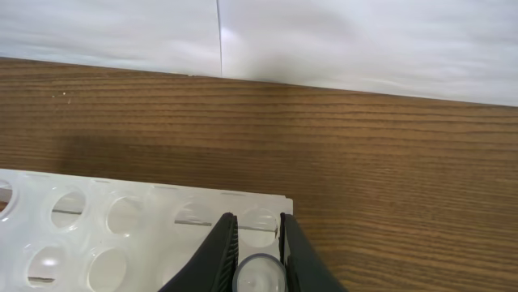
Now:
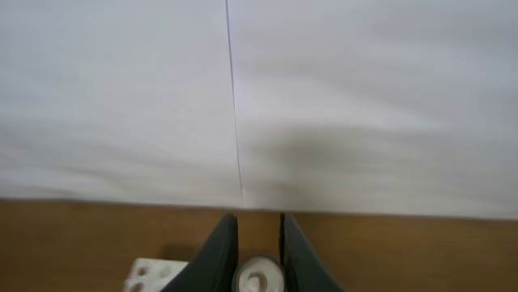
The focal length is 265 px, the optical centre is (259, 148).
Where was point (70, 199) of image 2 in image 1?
out of view
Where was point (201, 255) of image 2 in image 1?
on the gripper
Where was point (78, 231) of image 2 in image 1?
out of view
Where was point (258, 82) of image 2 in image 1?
out of view
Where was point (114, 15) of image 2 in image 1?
out of view
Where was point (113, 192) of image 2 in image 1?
out of view
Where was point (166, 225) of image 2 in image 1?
[69, 102]
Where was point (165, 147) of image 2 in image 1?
out of view
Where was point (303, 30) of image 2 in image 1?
out of view
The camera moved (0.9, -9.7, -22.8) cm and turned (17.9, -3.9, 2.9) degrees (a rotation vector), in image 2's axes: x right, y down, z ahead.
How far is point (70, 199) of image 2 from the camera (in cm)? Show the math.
In image 1: out of view, so can't triangulate
Depth ≈ 53.6 cm
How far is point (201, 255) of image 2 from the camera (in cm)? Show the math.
In image 1: it moves with the camera, so can't triangulate
Depth ≈ 7.1 cm
